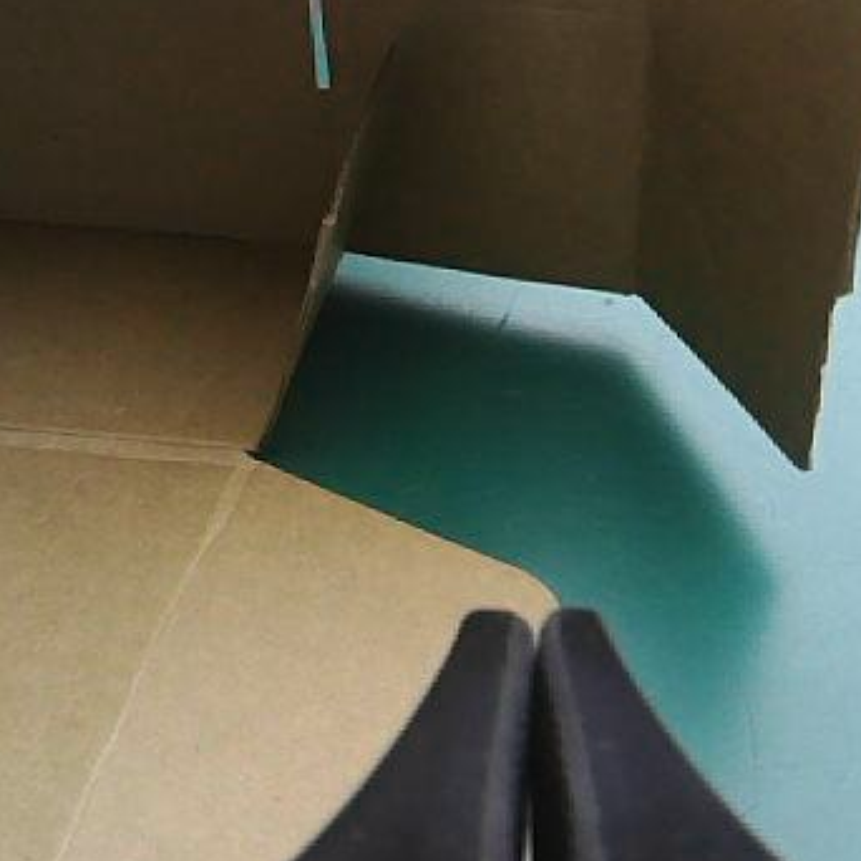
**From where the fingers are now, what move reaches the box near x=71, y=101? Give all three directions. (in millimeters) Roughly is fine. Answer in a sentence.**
To touch the box, the robot must shift its gripper 140 mm to the left, 14 mm up and 289 mm forward.

